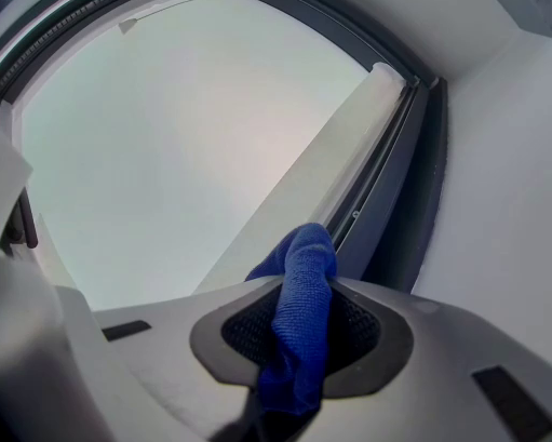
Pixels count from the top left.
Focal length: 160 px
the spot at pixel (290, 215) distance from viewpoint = 0.197 metres.
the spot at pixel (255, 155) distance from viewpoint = 0.199 metres.
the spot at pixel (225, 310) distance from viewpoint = 0.071 metres.
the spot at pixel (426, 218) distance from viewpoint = 0.111 metres.
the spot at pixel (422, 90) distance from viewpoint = 0.188 metres.
